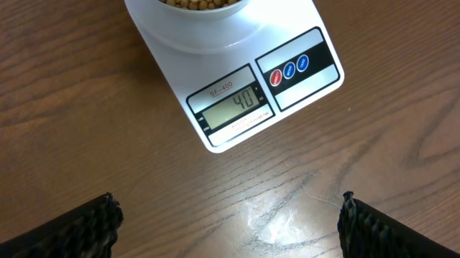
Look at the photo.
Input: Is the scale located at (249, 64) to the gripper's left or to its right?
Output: right
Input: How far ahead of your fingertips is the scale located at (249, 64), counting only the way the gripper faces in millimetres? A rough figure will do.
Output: 148 millimeters
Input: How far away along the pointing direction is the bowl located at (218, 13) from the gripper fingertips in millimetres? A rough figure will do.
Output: 108 millimeters
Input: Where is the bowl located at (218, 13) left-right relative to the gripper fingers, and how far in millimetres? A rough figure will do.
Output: left 9 millimeters
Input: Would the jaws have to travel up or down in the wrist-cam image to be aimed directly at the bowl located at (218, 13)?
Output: up
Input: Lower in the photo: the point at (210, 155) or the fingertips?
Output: the fingertips
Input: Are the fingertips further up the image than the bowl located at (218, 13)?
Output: no
